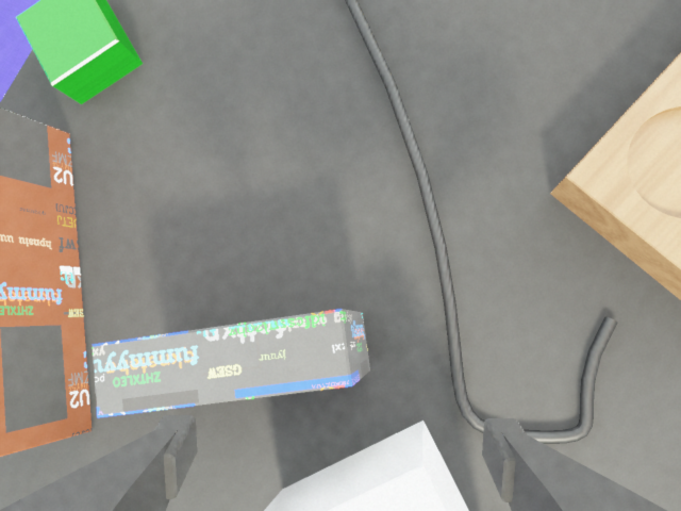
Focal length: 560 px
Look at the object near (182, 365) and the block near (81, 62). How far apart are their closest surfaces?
12 cm.
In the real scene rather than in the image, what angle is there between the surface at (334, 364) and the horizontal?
0 degrees.
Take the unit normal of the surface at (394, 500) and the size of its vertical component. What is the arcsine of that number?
90 degrees.
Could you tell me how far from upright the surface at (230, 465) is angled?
90 degrees.
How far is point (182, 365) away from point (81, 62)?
15 cm.
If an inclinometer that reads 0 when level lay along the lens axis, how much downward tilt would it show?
79 degrees.
